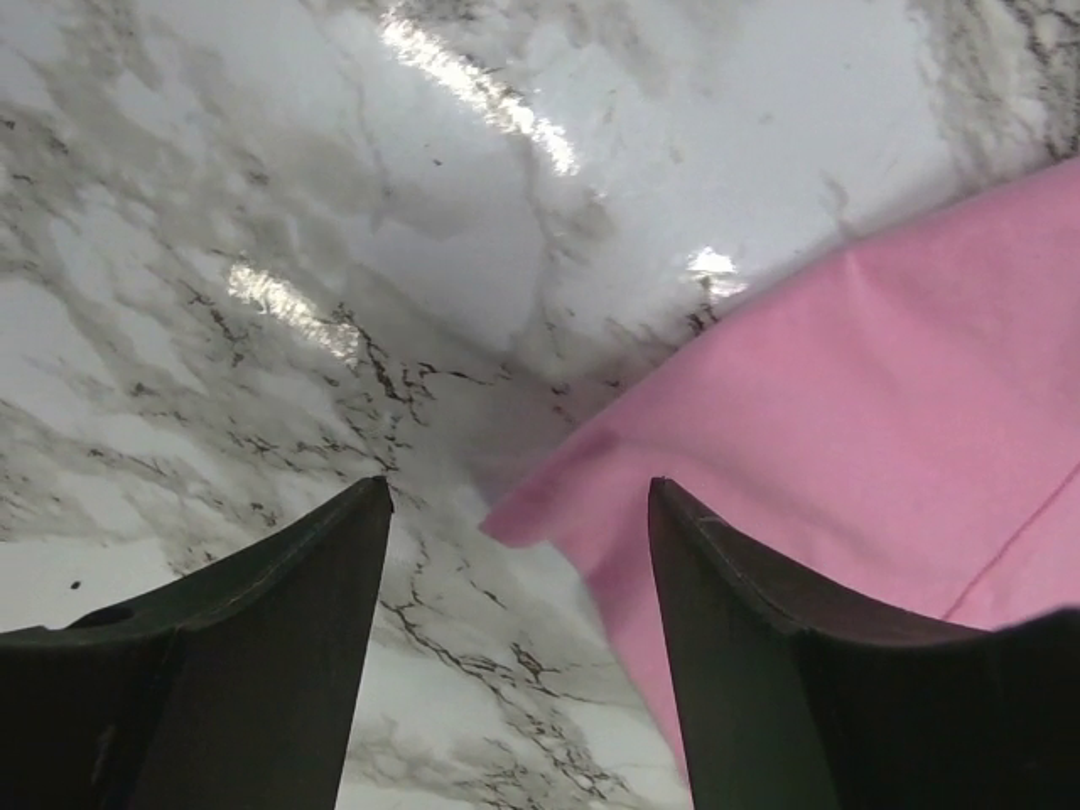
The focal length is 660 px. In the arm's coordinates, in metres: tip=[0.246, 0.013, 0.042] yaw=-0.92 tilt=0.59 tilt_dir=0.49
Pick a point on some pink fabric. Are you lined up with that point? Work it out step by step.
Pink fabric: at (874, 417)
Where the gripper would land: (508, 449)
Gap right in the image ≈ 0.103 m
Gap up in the image ≈ 0.006 m
Image right, in the arm's axes = (cos(yaw), sin(yaw)) = (cos(-0.92), sin(-0.92)) = (0.606, -0.796)
Image up, in the arm's axes = (-sin(yaw), cos(yaw)) = (0.796, 0.606)
Move = gap right × image right + gap up × image up = 0.103 × (0.606, -0.796) + 0.006 × (0.796, 0.606) = (0.067, -0.078) m
New position = tip + move = (0.246, 0.013) + (0.067, -0.078) = (0.313, -0.065) m
Length of the move = √(0.067² + (-0.078)²) = 0.103 m
Lined up (within 0.02 m)? 0.103 ≥ 0.02, so no
